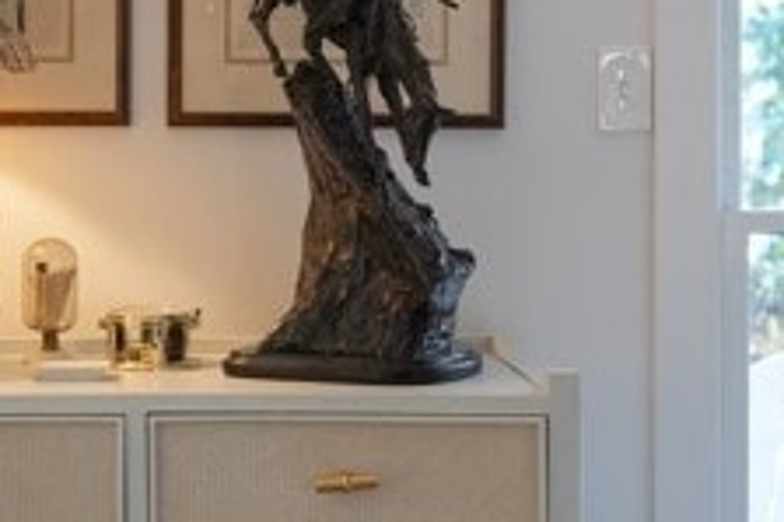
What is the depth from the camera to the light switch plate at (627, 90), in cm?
327.7
